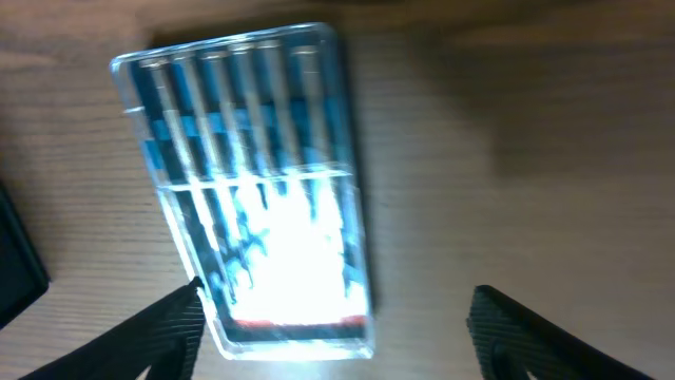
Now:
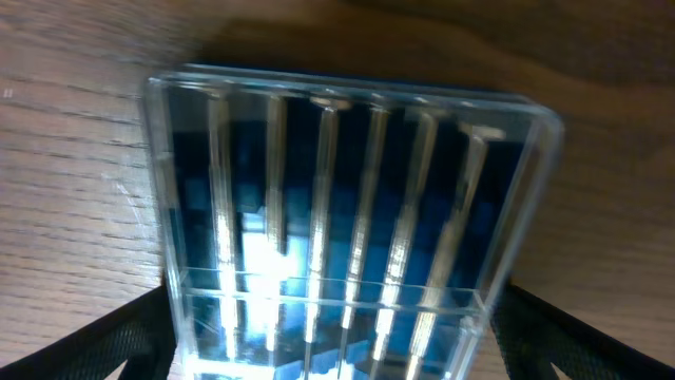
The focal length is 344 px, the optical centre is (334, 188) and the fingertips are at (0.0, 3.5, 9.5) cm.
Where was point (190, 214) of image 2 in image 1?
[163, 143]
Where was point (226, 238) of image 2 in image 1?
[184, 152]
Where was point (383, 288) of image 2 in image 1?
[285, 167]
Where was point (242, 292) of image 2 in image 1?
[203, 183]
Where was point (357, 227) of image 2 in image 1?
[254, 132]
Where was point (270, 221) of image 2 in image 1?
[205, 138]
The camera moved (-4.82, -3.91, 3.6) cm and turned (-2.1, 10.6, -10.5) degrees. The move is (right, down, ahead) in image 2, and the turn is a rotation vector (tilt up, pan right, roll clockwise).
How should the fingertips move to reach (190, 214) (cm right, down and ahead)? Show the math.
In image 1: (163, 143)
Lens distortion: small
Corrected for the turn = (163, 143) rotated by (2.1, -10.6, 10.5) degrees = (88, 83)
Parallax in y = 83 − 214 = -131 px
Pixels from centre = 83 − 188 = -105 px
Depth = (focal length × move down − pixels from centre × move ahead) ÷ parallax = (344 × (-3.91) − (-105) × 3.6) ÷ (-131) = (-1345.04 − (-378)) ÷ (-131) = -967.04 ÷ (-131) = 7.4 cm
Right of the camera = (x − centre x) × depth ÷ focal length = (190 − 334) × 7.4 ÷ 344 = -3.1 cm
Down from the camera = (y − centre y) × depth ÷ focal length = (214 − 188) × 7.4 ÷ 344 = 0.6 cm
Offset = (right, down, depth) − fingertips = (-3.1, 0.6, 7.4) − (0.0, 3.5, 9.5) = (-3.1, -2.9, -2.1) cm
Between the fingers? no
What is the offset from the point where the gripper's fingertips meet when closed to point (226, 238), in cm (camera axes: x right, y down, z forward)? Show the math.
In image 1: (184, 152)
Lens distortion: small
Corrected for the turn = (184, 152) rotated by (2.1, -10.6, 10.5) degrees = (111, 99)
Parallax in y = 99 − 238 = -139 px
Pixels from centre = 99 − 188 = -89 px
Depth = (focal length × move down − pixels from centre × move ahead) ÷ parallax = (344 × (-3.91) − (-89) × 3.6) ÷ (-139) = (-1345.04 − (-320.4)) ÷ (-139) = -1024.64 ÷ (-139) = 7.4 cm
Right of the camera = (x − centre x) × depth ÷ focal length = (226 − 334) × 7.4 ÷ 344 = -2.3 cm
Down from the camera = (y − centre y) × depth ÷ focal length = (238 − 188) × 7.4 ÷ 344 = 1.1 cm
Offset = (right, down, depth) − fingertips = (-2.3, 1.1, 7.4) − (0.0, 3.5, 9.5) = (-2.3, -2.4, -2.1) cm
Between the fingers? no
